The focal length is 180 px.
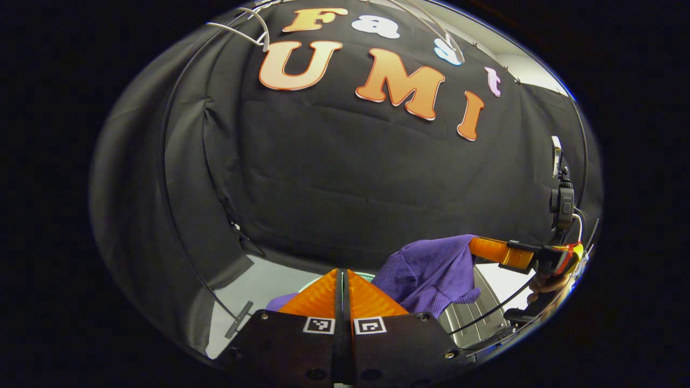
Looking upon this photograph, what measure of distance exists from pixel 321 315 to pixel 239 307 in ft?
3.00

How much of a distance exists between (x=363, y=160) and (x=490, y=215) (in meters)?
0.97

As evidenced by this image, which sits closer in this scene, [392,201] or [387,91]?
[387,91]

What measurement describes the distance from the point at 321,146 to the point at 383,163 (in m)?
0.25

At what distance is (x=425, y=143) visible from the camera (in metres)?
0.64

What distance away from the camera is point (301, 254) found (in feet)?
2.88

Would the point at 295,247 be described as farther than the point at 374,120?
Yes

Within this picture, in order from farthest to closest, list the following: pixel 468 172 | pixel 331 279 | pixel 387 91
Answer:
pixel 468 172 > pixel 387 91 > pixel 331 279

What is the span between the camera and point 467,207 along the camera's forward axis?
0.79 metres

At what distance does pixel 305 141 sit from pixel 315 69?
0.35 m

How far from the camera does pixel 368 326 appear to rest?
0.06 m

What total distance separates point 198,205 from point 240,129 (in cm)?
41.7

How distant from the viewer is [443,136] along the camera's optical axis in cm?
62.2

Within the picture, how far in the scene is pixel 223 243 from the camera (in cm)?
70.9

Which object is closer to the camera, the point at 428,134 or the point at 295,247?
the point at 428,134

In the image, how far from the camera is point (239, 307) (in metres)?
0.57

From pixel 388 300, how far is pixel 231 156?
82.5cm

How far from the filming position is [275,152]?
2.067 ft

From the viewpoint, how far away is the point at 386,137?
0.62 metres

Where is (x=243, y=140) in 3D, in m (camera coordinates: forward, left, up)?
(0.611, 0.428, 0.270)

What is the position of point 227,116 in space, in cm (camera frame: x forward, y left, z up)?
(54.2, 50.8, 39.7)

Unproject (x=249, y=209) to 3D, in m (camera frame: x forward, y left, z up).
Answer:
(0.766, 0.474, -0.075)

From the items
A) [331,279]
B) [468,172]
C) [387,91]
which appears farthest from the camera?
[468,172]
